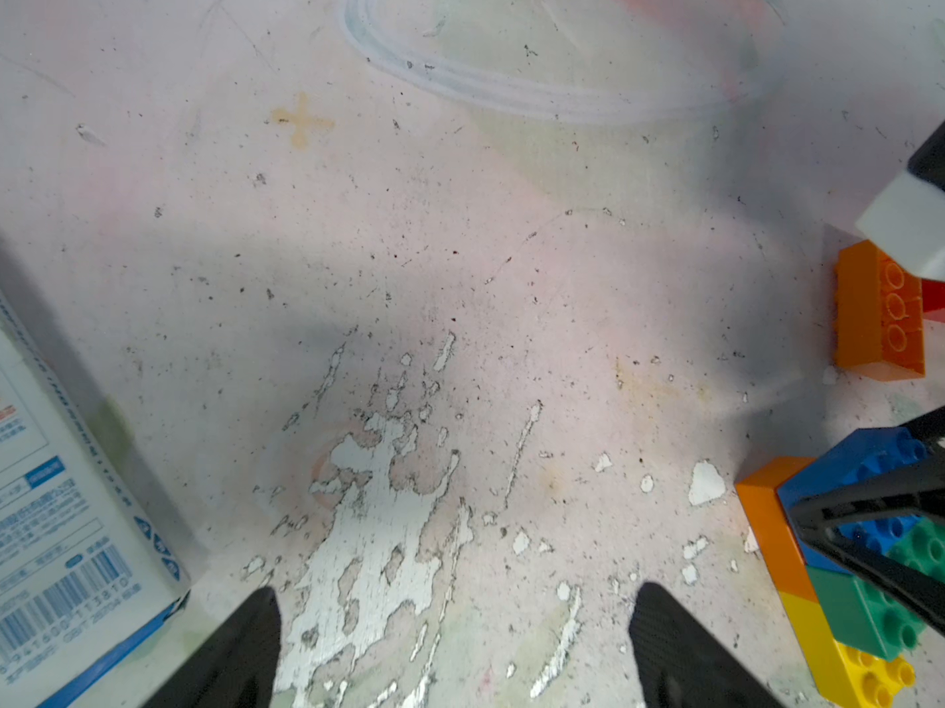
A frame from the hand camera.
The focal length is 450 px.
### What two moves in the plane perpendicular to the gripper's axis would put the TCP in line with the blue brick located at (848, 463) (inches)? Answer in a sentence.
Aligning the claw with the blue brick located at (848, 463) in gripper coordinates takes 6.3 in right and 1.5 in down.

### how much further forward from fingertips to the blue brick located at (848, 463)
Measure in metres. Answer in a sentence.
The approach-axis offset between the TCP and the blue brick located at (848, 463) is 0.078 m.

